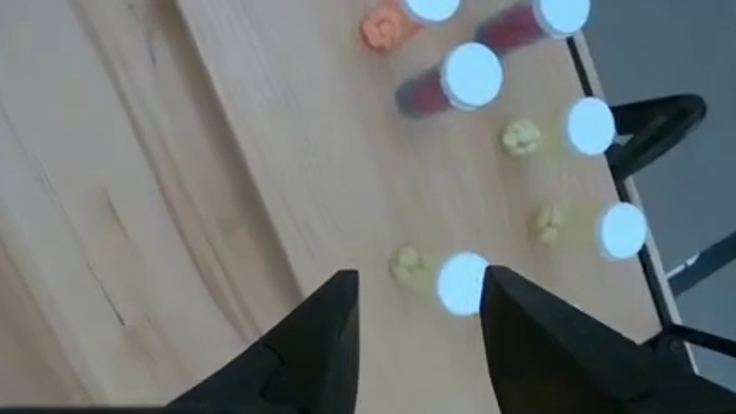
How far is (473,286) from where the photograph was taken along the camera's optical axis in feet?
0.762

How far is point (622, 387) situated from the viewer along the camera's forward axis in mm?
61

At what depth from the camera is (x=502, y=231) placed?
0.307 meters

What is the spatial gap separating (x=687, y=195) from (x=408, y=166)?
149.8 centimetres

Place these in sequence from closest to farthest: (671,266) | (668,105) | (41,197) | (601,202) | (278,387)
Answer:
(278,387) → (41,197) → (601,202) → (668,105) → (671,266)

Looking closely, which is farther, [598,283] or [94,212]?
[598,283]

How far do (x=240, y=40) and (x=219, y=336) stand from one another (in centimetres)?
15.7

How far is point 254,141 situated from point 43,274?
0.127 metres

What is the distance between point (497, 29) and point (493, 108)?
43 millimetres

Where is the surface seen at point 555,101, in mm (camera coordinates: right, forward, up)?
(107, 315, 60)

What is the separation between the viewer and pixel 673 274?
1.511 meters

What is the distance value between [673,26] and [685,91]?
0.587 ft

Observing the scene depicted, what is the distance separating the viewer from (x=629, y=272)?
334 millimetres

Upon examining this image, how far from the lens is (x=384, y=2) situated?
274 mm

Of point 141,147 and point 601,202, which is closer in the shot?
point 141,147

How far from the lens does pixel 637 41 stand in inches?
57.16

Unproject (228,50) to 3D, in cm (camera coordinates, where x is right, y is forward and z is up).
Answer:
(-6.5, 25.9, 7.3)

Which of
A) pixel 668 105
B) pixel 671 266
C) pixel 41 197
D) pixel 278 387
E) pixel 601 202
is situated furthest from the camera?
pixel 671 266

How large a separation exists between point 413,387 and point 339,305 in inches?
8.75

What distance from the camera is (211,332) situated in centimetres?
30.4

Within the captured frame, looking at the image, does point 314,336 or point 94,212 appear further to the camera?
point 94,212

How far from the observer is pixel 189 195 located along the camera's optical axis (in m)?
0.298

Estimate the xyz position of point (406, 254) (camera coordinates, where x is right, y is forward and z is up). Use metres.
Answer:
(0.020, 0.286, -0.024)
